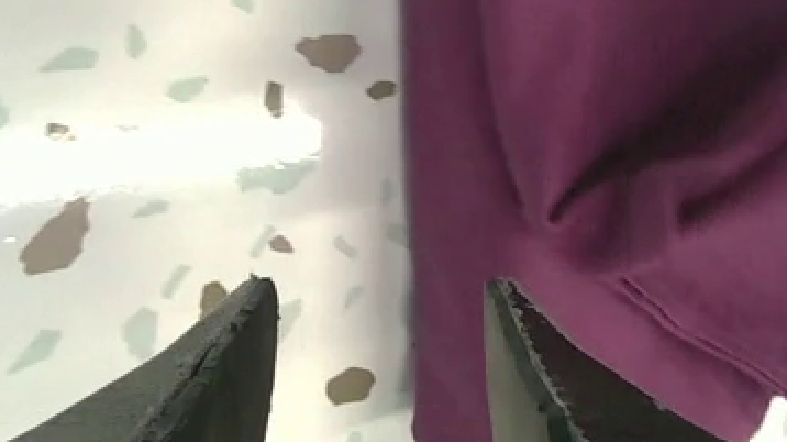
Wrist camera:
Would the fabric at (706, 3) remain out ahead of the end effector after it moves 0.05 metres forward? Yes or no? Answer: yes
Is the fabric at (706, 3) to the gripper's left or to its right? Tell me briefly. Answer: Pretty sure it's right.
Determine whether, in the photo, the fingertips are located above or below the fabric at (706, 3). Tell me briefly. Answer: The fingertips appear below the fabric at (706, 3) in the photo.
